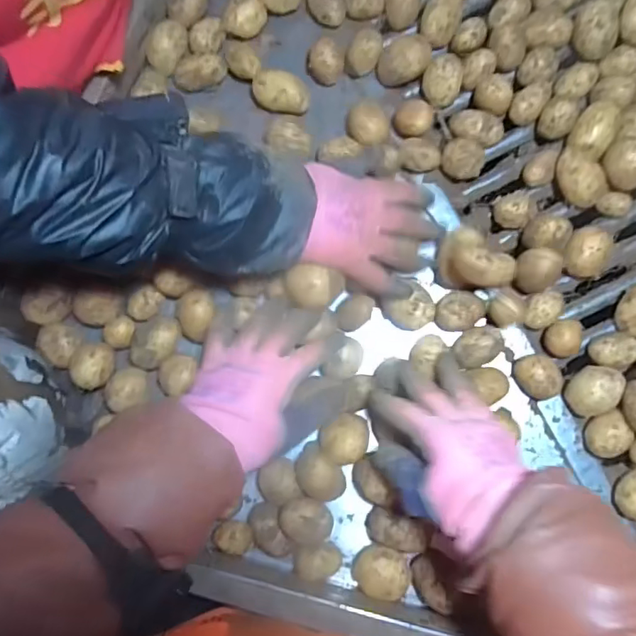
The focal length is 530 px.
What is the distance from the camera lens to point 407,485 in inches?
15.99

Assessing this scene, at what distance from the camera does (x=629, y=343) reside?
0.49m

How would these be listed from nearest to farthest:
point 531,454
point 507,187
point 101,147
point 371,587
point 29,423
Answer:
point 101,147 < point 371,587 < point 531,454 < point 507,187 < point 29,423

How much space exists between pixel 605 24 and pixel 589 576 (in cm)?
49.8

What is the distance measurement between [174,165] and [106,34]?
9.35 inches

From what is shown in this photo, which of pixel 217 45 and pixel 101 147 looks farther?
pixel 217 45

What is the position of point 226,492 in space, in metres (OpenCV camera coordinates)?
(-0.063, 0.120, 0.366)

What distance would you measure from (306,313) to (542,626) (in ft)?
0.92

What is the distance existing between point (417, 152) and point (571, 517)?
1.138 feet

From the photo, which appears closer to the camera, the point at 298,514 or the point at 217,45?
the point at 298,514

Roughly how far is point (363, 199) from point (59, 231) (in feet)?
0.83

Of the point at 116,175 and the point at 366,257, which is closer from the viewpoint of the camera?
the point at 116,175

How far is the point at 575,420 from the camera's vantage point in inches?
19.86

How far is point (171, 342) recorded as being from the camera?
0.51 metres

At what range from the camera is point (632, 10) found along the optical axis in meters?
0.51

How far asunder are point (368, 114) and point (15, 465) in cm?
55.9

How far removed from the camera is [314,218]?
1.466 ft

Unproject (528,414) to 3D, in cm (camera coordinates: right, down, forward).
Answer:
(20.2, 9.3, 51.2)

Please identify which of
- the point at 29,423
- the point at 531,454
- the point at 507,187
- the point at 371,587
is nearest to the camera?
the point at 371,587

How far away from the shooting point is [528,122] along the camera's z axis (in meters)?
0.54

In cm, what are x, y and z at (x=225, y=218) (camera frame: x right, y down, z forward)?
(-6.8, -7.2, 38.8)

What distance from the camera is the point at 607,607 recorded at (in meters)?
0.30

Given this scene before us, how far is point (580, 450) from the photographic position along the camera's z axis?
499mm
